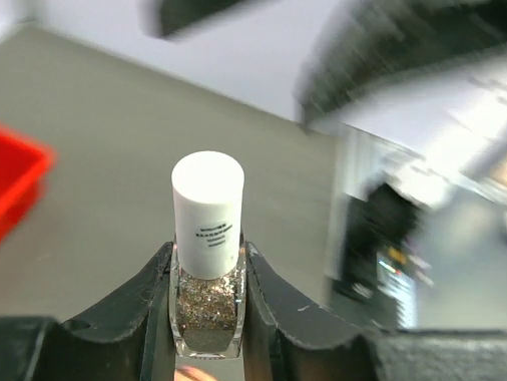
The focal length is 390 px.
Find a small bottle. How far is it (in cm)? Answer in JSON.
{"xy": [206, 303], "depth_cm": 10.0}
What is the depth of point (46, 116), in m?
0.660
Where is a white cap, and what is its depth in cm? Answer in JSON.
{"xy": [206, 177], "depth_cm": 8.2}
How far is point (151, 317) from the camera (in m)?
0.088
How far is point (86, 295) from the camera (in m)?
0.481
